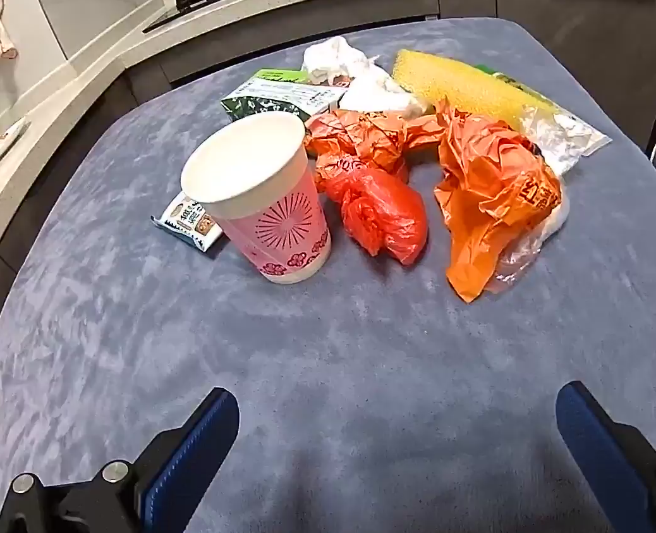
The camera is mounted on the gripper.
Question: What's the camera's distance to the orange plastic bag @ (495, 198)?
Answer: Close to 157mm.

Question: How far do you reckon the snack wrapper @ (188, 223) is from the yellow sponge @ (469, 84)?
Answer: Around 231mm, point to point.

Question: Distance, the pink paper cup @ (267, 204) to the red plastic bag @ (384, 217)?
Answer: That's roughly 64mm.

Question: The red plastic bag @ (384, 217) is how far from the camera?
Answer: That's 206mm.

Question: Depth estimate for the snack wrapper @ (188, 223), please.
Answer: I'd estimate 288mm.

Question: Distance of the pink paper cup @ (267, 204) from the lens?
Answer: 181mm.

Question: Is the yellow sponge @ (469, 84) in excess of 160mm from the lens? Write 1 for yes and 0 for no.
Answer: 1

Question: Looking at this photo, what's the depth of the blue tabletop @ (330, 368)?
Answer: Depth: 195mm.

